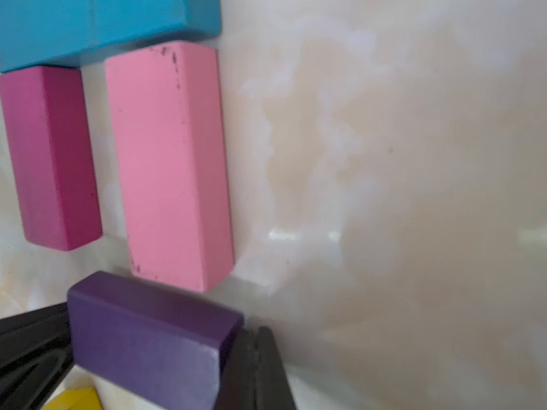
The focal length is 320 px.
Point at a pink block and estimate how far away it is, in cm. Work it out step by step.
Location: (162, 81)
Edge pixels: (159, 45), (184, 288)
Apparent span = √((184 - 159)² + (288 - 45)²) = 244 px
True span ≈ 5.8 cm
Distance from the camera = focal length × true span / apparent span = 320 × 5.8 / 244 = 7.6 cm
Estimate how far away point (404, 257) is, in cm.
7.5
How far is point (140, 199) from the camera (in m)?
0.088
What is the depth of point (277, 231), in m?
0.089
